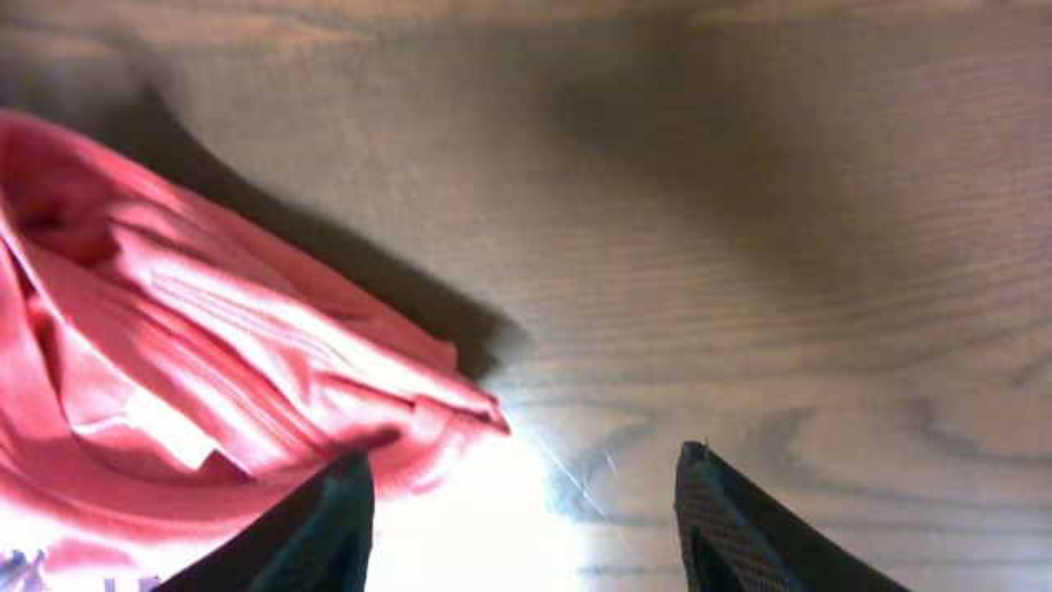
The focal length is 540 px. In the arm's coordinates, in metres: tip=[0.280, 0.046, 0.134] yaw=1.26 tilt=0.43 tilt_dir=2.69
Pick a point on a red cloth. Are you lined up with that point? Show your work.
Red cloth: at (206, 362)
Going straight down, the gripper lands at: (502, 370)
Error right in the picture ~ -0.104 m
Error up in the picture ~ 0.011 m
Picture right, in the arm's axes = (cos(yaw), sin(yaw)) = (cos(1.26), sin(1.26)) = (0.306, 0.952)
Picture up, in the arm's axes = (-sin(yaw), cos(yaw)) = (-0.952, 0.306)
Move = error right * picture right + error up * picture up = -0.104 * (0.306, 0.952) + 0.011 * (-0.952, 0.306) = (-0.042, -0.096) m
Goal = tip + move = (0.280, 0.046) + (-0.042, -0.096) = (0.238, -0.050) m
Length of the move = sqrt((-0.042)**2 + (-0.096)**2) = 0.105 m
Lined up (within 0.02 m)? 0.105 >= 0.02, so no
